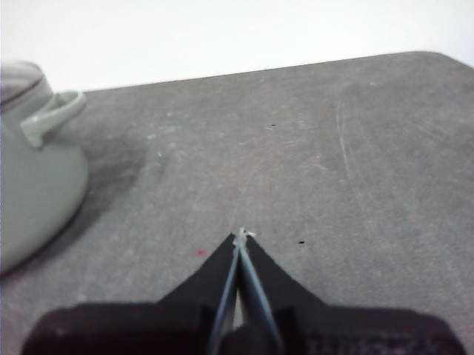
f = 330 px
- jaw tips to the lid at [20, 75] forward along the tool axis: 24.4 centimetres.
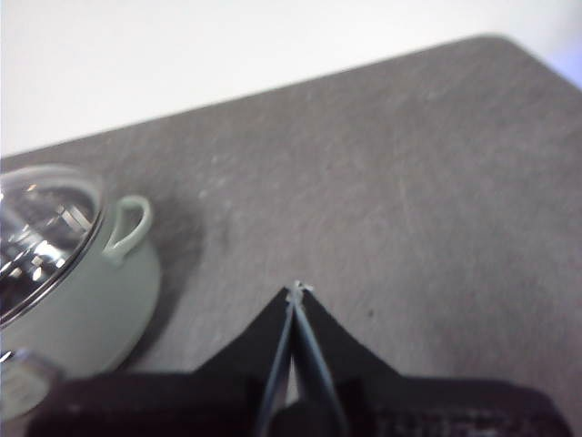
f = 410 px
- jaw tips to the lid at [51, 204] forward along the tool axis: 30.6 centimetres.
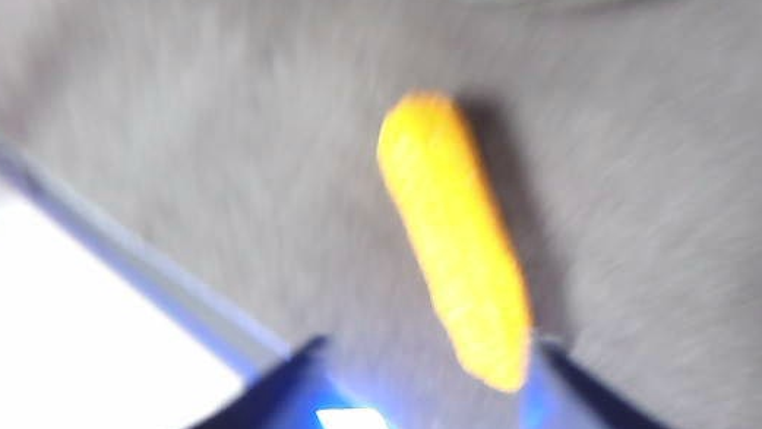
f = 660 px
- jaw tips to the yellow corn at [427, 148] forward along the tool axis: 17.5 centimetres.
